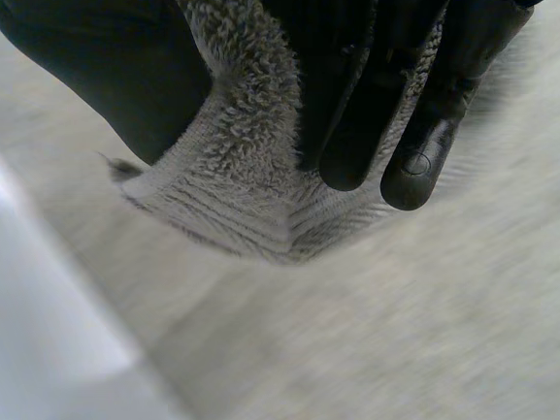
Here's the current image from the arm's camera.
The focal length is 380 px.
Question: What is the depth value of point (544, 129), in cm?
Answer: 52.6 cm, roughly.

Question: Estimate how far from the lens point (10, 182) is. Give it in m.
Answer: The depth is 0.632 m.

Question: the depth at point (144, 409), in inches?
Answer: Roughly 20.0 in from the viewpoint.

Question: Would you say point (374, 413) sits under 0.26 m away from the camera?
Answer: no

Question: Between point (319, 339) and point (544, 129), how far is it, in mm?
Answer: Approximately 437 mm.

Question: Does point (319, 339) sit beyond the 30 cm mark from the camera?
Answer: yes

